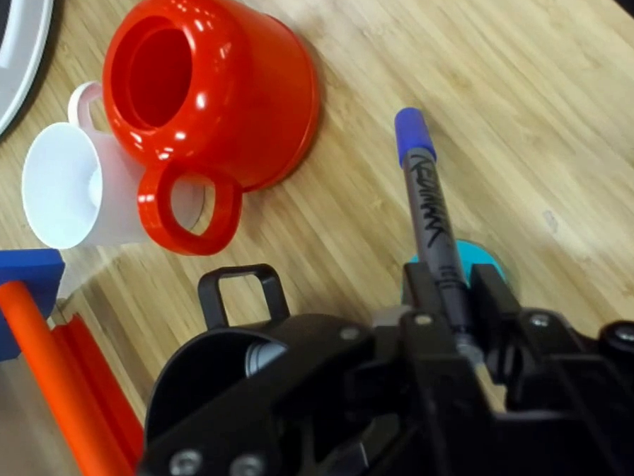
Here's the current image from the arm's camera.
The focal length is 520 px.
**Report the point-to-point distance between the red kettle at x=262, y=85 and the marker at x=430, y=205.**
I'd say 12.0 centimetres.

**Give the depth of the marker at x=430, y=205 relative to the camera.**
Roughly 18.8 centimetres.

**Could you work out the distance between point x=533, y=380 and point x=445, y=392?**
Close to 2.8 centimetres.

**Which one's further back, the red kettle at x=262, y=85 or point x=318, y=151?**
It would be point x=318, y=151.

